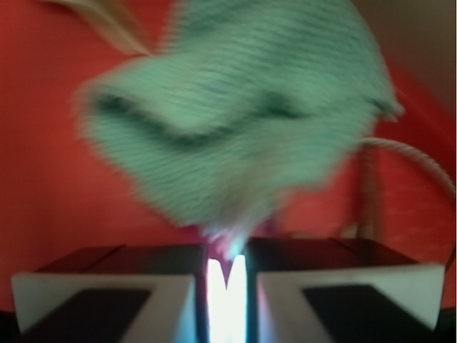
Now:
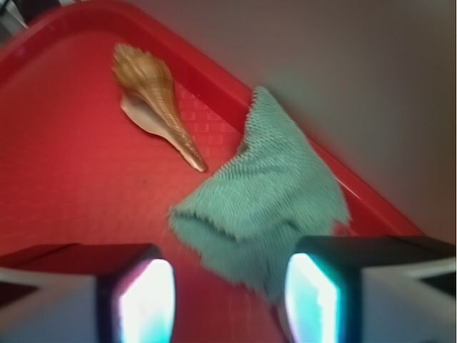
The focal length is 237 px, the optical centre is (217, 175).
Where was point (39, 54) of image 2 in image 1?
out of view
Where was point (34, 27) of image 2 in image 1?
out of view
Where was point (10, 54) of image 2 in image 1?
out of view
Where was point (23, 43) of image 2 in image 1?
out of view
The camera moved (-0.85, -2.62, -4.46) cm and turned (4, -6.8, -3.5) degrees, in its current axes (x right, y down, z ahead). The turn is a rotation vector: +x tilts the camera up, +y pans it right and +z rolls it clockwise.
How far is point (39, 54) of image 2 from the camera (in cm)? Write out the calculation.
Same point in image 1: out of view, so can't triangulate
Estimated depth ~ 15.9 cm
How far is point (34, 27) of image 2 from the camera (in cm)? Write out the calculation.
Same point in image 1: out of view, so can't triangulate
Estimated depth ~ 15.5 cm
